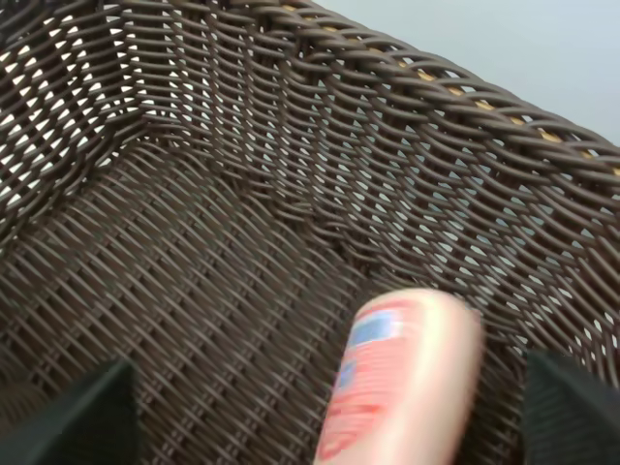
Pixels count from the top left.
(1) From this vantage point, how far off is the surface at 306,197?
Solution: roughly 284 mm
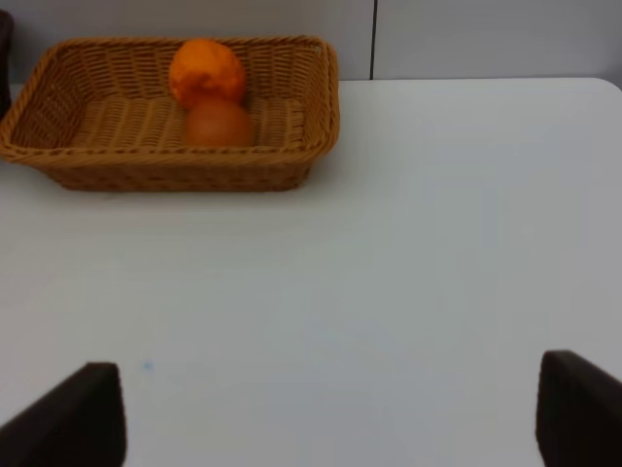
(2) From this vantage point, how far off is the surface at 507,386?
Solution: roughly 412 mm
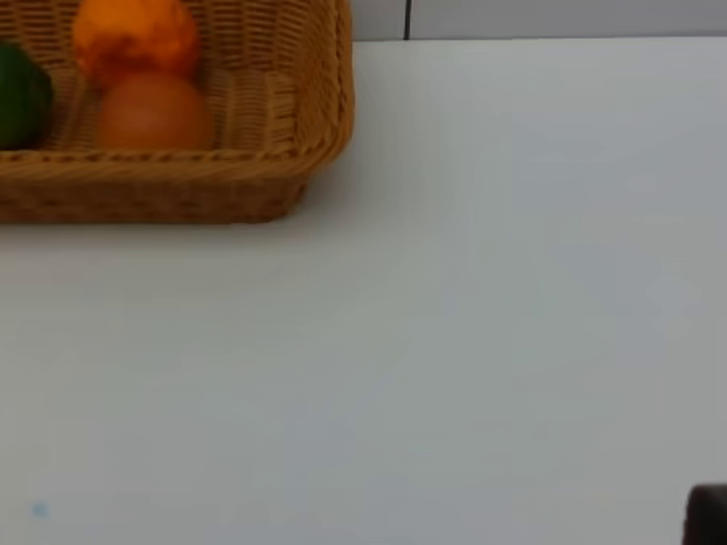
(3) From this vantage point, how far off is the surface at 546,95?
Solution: roughly 644 mm
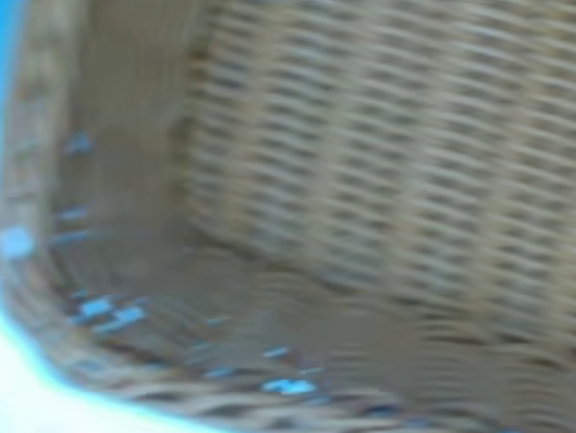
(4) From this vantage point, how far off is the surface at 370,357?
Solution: roughly 235 mm
